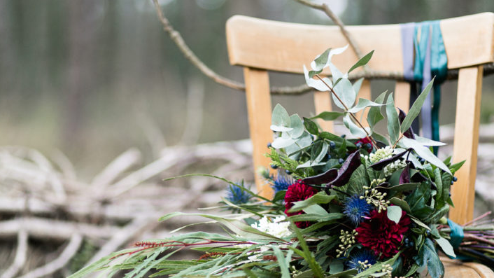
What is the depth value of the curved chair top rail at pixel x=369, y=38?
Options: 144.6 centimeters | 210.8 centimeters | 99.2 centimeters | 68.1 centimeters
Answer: 99.2 centimeters
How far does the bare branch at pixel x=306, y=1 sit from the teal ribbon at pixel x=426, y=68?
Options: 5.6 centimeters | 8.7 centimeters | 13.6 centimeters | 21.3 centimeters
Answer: 21.3 centimeters
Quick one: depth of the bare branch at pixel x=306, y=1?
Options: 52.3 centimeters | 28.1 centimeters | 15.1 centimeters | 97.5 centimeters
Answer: 97.5 centimeters
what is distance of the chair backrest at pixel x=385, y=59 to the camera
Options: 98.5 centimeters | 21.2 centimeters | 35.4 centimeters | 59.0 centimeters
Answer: 98.5 centimeters
